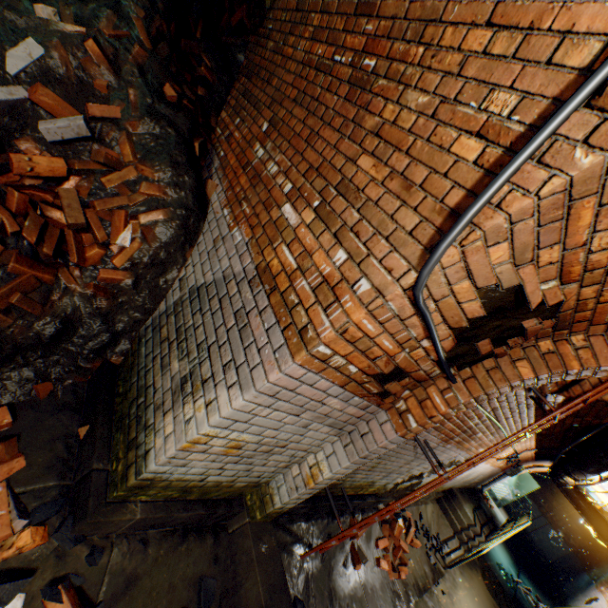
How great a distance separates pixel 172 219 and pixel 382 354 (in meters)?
2.12

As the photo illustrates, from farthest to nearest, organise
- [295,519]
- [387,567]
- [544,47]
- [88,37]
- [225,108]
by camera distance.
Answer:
[387,567] > [225,108] > [295,519] > [88,37] > [544,47]

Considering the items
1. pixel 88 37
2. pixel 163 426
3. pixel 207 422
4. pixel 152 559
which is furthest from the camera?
pixel 88 37

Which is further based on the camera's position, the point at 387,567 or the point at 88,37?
the point at 387,567

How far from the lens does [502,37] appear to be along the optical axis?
1.24 m

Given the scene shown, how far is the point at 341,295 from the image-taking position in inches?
61.6

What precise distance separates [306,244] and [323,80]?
1477 millimetres

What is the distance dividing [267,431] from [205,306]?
1.01 metres

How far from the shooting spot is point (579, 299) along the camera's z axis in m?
1.66

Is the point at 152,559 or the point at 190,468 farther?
the point at 152,559

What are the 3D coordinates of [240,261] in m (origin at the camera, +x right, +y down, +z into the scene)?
(-0.47, -0.32, 2.27)

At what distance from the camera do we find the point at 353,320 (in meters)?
1.47

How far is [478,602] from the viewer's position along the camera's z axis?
7719mm

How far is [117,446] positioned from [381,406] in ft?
6.44

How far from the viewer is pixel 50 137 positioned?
93.7 inches

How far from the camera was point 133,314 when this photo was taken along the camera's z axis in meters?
2.59

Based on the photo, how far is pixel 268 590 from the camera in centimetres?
243

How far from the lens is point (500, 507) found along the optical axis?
49.4ft

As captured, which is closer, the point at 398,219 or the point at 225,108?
the point at 398,219

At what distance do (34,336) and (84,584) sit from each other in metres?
1.64

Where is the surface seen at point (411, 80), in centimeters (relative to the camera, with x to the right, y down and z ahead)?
(58, -120, 163)

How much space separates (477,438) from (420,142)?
4923 mm

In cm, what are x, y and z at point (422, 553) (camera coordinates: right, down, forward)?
(253, 534, 652)
